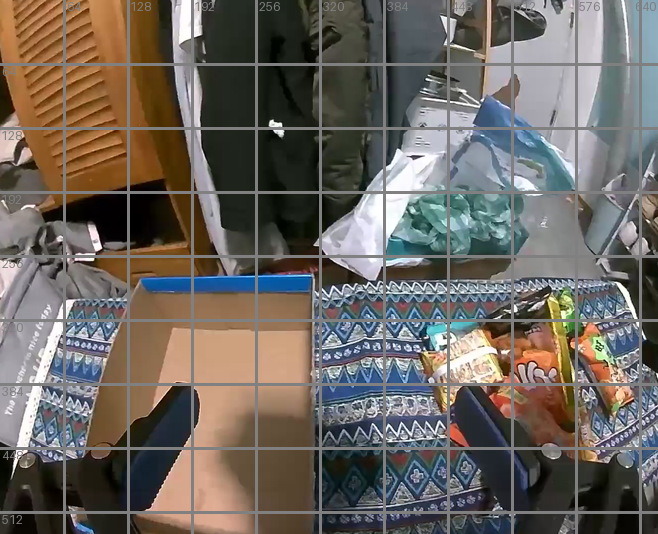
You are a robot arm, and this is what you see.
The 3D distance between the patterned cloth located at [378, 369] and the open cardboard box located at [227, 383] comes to 7.6 inches.
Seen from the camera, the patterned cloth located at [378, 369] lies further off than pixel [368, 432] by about 2.0 inches.
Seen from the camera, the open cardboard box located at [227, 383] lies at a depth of 14.2 inches.
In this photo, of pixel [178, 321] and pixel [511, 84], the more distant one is pixel [511, 84].
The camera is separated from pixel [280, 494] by 10.6 inches.
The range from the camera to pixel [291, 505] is 10.2 inches.
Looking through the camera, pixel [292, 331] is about 16.3 inches away.
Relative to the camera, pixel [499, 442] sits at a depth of 2.6 inches.
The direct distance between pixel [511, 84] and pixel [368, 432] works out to 71.1 inches.
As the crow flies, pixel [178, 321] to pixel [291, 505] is 11.4 inches.
